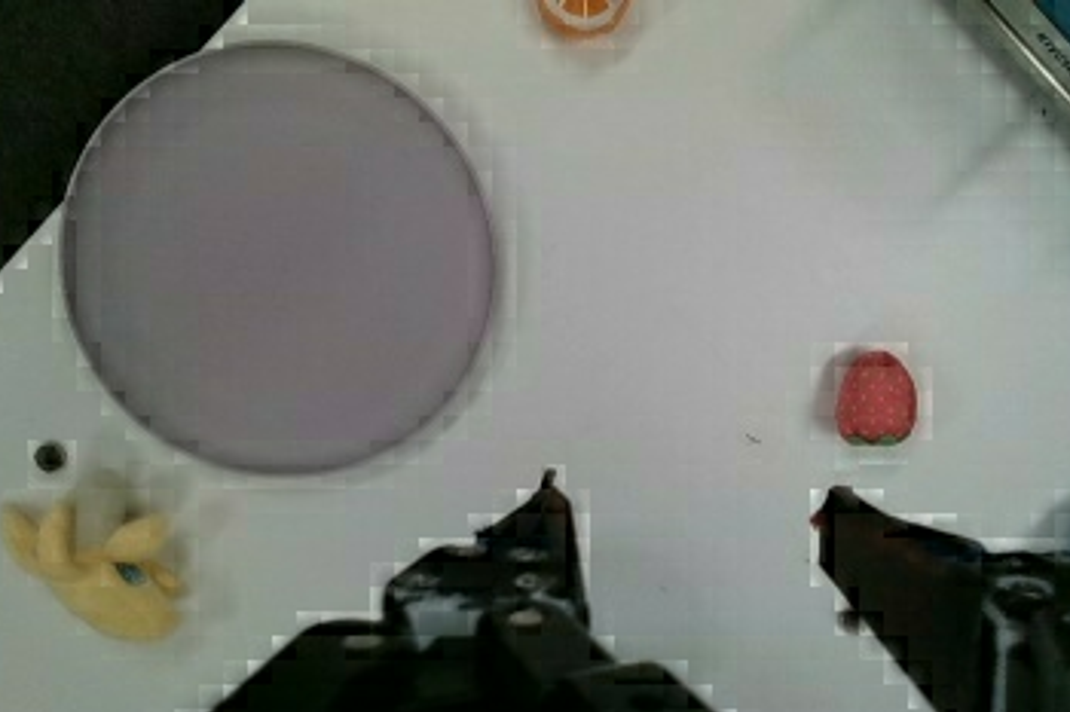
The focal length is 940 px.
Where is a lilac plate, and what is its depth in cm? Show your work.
Location: (276, 255)
Endpoints: (62, 258), (496, 258)
Size in pixels = 496 - 62 = 434 px
Actual size: about 23.6 cm
Distance from the camera = focal length * actual size / size in pixels = 940 * 23.6 / 434 = 51.1 cm
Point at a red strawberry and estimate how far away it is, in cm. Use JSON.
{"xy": [875, 398], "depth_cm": 53.9}
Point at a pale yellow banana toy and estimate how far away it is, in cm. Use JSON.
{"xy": [102, 557], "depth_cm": 52.7}
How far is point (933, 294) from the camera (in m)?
0.560
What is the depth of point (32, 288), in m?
0.535
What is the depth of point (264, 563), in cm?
54.2
